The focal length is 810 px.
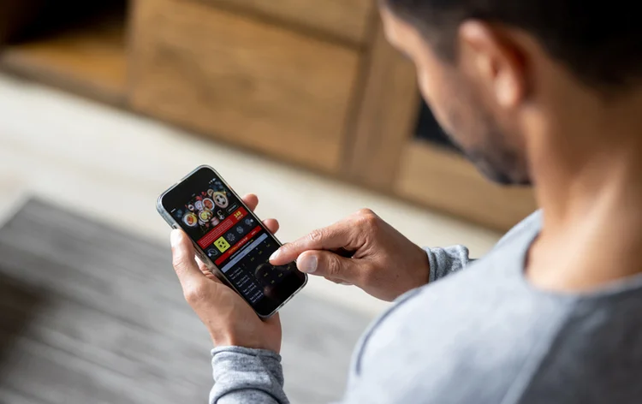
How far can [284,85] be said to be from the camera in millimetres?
1771

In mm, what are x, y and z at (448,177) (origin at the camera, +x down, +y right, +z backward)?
(-54, 279, -1772)

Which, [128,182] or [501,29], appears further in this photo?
[128,182]

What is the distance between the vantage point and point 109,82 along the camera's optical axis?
1.93 metres

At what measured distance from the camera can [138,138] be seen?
6.29 feet

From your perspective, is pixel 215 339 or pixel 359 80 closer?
pixel 215 339

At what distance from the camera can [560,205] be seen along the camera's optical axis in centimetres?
53

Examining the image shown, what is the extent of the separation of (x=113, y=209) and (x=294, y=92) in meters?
0.47

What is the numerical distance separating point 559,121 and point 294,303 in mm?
1146

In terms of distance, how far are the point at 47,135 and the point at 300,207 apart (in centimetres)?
62

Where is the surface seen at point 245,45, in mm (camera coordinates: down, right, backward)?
(-340, -165, -1753)

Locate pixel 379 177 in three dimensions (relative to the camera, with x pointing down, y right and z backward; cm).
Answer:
(-5, 13, -181)

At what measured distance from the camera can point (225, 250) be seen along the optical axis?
0.93m

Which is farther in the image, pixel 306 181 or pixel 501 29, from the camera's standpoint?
pixel 306 181

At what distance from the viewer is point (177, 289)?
62.5 inches

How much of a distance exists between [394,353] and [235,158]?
1367mm

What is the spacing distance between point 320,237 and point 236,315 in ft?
0.49

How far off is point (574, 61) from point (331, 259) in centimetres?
48

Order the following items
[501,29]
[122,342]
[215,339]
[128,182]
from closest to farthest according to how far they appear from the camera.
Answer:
[501,29] < [215,339] < [122,342] < [128,182]

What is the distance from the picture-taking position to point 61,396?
1372mm

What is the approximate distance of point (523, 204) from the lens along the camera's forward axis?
68.6 inches

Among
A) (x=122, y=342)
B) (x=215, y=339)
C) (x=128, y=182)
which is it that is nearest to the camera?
(x=215, y=339)

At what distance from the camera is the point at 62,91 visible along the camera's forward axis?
6.52ft
